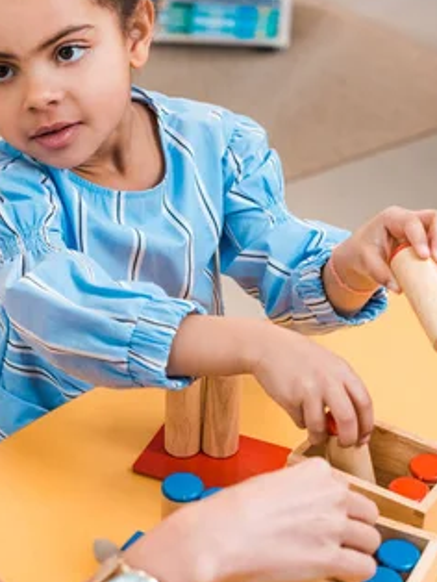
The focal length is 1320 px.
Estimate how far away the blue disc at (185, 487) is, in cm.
115.0
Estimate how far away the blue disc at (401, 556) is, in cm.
102.7
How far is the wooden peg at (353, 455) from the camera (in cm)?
114.2
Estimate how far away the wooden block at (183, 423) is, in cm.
127.1
